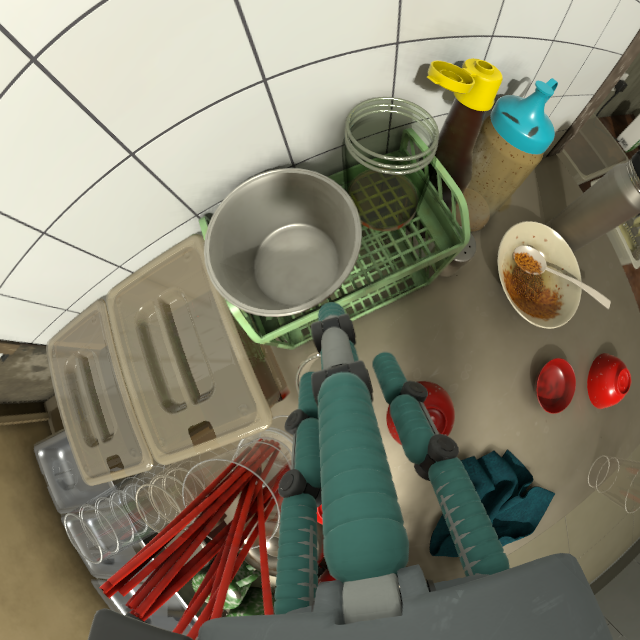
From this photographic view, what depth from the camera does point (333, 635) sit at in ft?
0.077

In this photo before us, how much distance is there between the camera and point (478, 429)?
39.4 cm

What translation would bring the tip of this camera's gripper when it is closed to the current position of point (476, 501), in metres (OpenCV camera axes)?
(0.044, 0.042, -0.087)

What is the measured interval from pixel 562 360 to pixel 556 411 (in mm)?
83

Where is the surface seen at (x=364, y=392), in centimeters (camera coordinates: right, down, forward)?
(1.3, 2.0, 8.1)

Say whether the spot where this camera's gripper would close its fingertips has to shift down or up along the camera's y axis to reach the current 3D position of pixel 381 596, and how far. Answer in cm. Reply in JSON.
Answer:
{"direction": "down", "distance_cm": 1.6}

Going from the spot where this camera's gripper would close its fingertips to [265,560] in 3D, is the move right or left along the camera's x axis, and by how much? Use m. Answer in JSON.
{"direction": "left", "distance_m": 0.056}

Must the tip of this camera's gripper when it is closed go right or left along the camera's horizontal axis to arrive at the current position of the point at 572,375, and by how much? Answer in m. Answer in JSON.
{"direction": "right", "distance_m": 0.404}

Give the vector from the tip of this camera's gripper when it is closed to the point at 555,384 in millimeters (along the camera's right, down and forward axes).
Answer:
(383, 83, 208)

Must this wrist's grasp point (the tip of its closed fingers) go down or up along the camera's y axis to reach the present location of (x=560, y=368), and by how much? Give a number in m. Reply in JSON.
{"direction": "down", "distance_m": 0.055}

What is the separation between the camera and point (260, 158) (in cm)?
23.3

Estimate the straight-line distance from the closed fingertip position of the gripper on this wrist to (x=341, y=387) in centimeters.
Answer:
9.3

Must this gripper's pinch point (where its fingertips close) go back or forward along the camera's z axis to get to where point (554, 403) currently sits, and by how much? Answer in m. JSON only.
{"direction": "forward", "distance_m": 0.199}

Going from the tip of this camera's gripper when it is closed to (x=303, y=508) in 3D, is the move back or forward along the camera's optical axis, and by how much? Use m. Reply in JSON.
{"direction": "back", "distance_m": 0.067}

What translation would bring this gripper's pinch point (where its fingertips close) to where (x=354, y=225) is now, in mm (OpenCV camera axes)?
(12, -101, 51)

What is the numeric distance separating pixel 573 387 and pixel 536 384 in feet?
0.279

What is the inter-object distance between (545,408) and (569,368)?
0.264 feet

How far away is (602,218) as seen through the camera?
0.868 ft

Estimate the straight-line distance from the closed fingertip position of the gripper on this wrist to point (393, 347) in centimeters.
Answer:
27.2

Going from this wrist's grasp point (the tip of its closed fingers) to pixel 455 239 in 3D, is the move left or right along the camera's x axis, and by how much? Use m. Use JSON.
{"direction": "right", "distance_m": 0.125}
